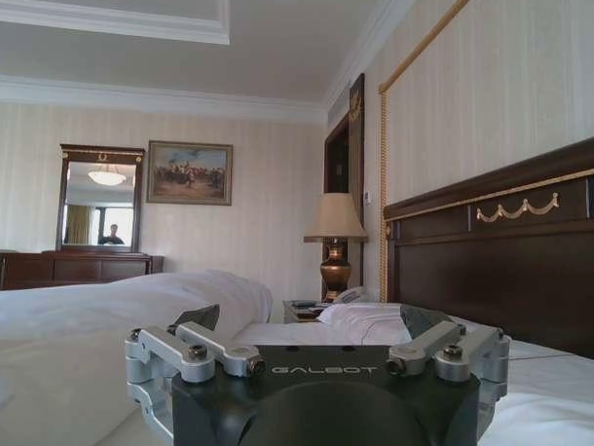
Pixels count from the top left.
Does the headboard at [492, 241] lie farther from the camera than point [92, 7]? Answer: no
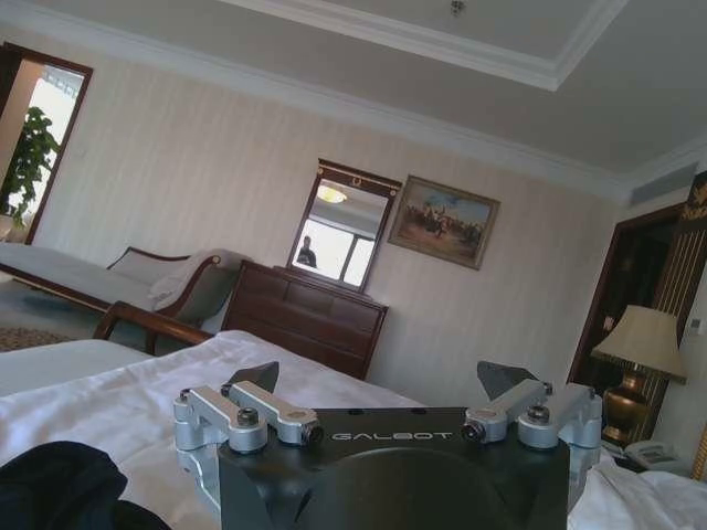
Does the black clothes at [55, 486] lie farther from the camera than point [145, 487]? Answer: no
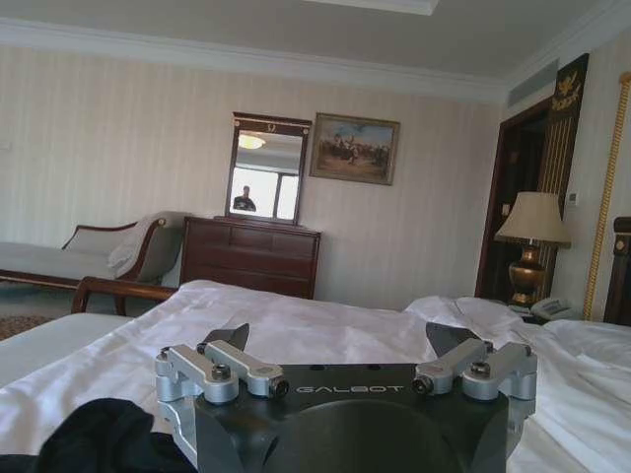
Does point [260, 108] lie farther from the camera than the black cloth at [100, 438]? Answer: yes
